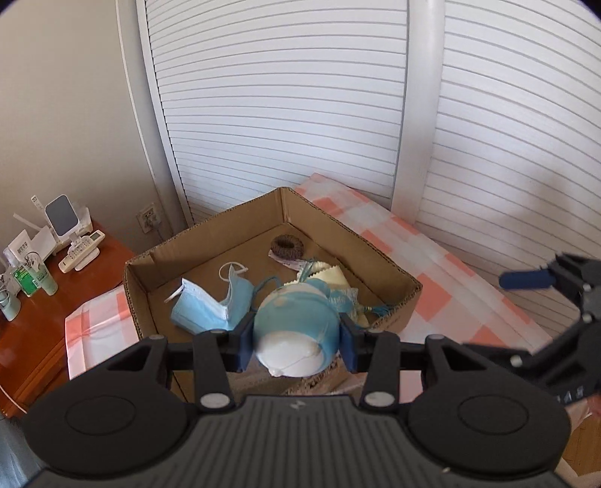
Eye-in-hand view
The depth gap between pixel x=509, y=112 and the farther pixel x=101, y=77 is 11.0 inches.
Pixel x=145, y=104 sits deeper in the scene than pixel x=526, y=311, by 10.9 inches.
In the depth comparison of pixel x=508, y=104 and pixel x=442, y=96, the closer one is pixel x=508, y=104.
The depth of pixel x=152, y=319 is 12.0 inches.
